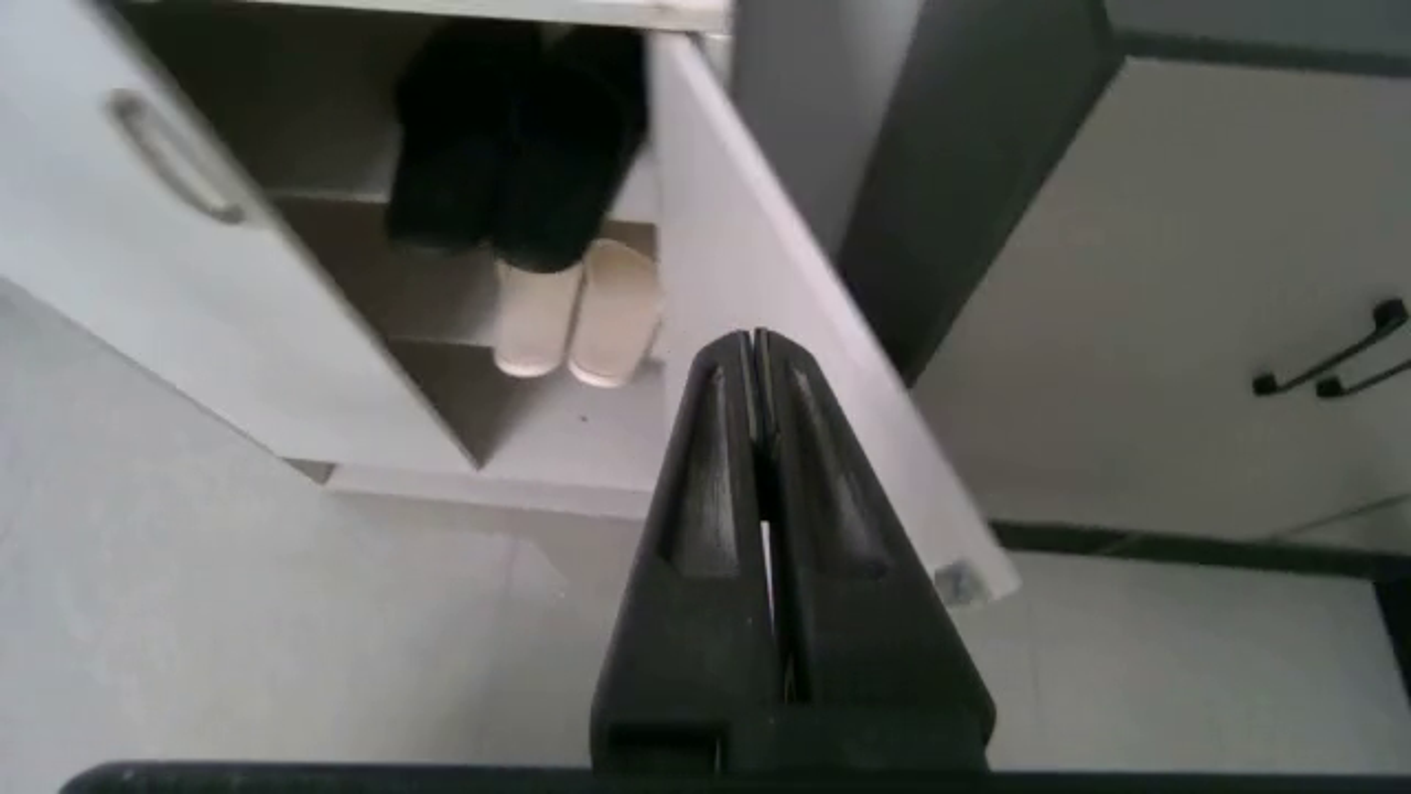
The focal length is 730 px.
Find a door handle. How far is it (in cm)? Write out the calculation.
Position in the image: (148, 133)
Edges: (111, 99), (235, 223)
Span in the image = √((235 - 111)² + (223 - 99)²) = 175 px
Physical span ≈ 9.8 cm
Depth = focal length · physical span / span in the image = 730 · 9.8 / 175 = 40.9 cm
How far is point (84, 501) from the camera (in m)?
1.132
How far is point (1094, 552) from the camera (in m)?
1.091
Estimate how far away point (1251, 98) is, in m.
0.337
